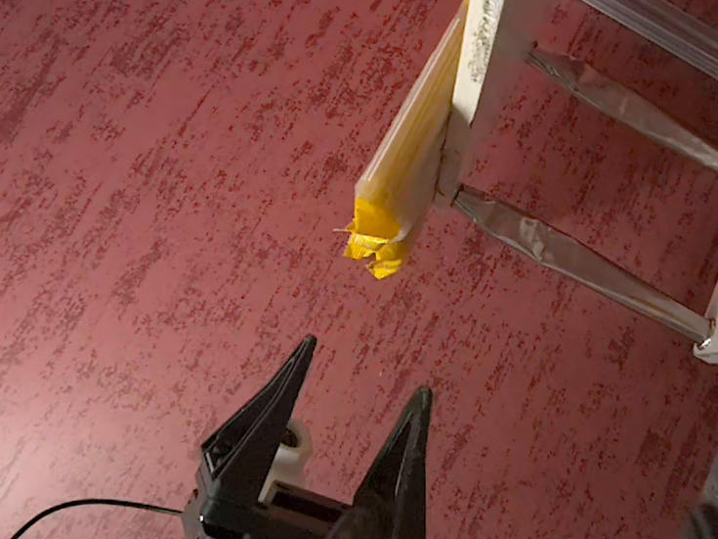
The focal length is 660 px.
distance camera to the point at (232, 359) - 73.3 cm.
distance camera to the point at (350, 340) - 72.1 cm.
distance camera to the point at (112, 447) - 73.9 cm.
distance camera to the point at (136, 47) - 77.5 cm.
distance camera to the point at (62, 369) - 75.1 cm.
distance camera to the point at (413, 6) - 75.0 cm.
